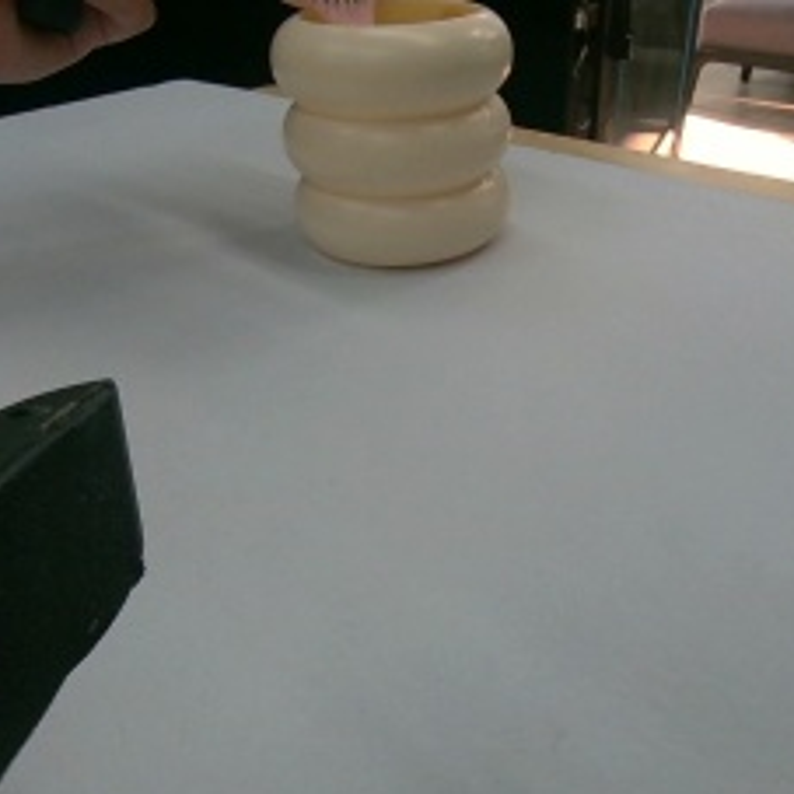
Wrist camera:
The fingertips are 7.3 cm off the table.
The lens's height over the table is 14.4 cm.
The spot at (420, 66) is 8.5 cm above the table.
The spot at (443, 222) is 2.1 cm above the table.
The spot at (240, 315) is 0.0 cm above the table.
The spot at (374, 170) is 4.6 cm above the table.
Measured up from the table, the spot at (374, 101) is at 7.3 cm.
